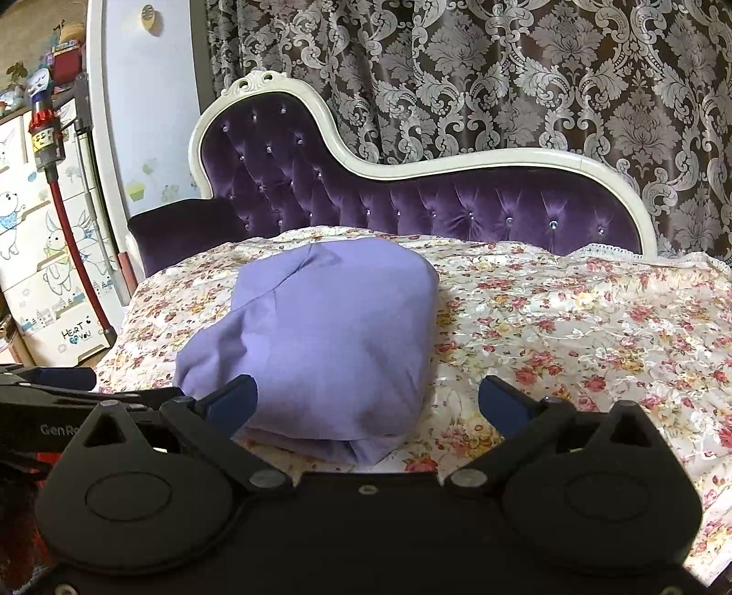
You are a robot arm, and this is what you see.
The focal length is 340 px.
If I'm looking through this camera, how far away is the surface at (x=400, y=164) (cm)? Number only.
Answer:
78.0
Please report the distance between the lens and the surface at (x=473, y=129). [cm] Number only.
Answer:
63.8
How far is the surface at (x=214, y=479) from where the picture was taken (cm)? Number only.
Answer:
5.2
